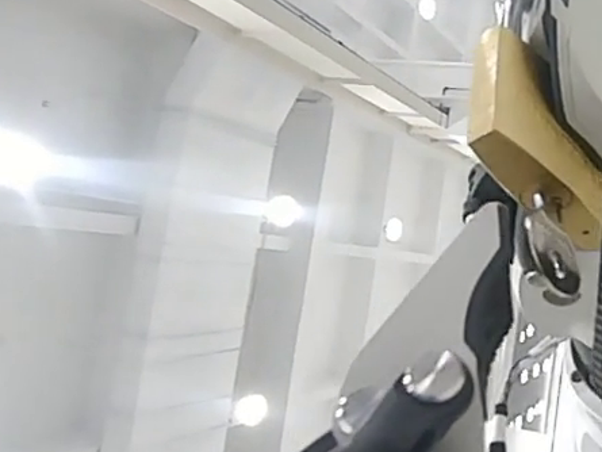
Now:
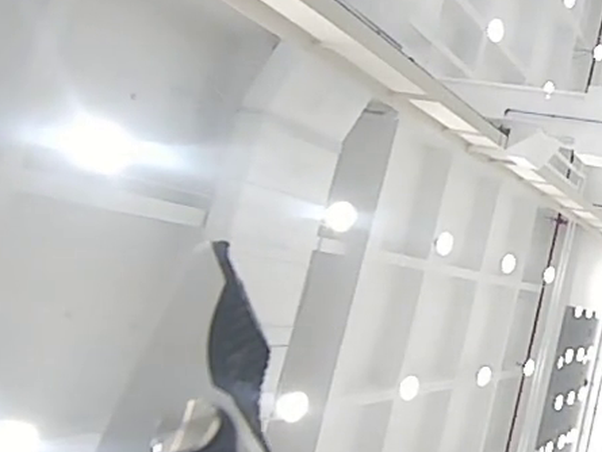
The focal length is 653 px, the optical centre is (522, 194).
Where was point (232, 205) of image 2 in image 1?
[164, 209]
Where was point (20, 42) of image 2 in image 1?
out of view
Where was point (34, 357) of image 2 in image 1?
out of view
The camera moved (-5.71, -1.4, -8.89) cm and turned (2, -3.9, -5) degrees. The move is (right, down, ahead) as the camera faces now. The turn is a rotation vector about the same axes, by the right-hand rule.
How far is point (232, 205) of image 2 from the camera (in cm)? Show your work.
In image 1: (164, 209)
Lens distortion: too large to triangulate
Depth: about 396.5 cm
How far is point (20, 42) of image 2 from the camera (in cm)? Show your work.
In image 1: out of view, so can't triangulate
Depth: about 289.7 cm
